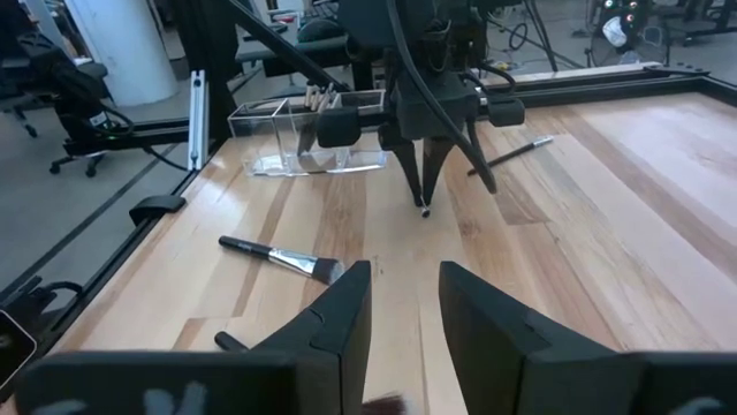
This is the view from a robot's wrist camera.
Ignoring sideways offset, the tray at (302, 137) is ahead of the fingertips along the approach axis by 34.4 centimetres.
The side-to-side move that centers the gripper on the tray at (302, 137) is 9.0 centimetres to the left.
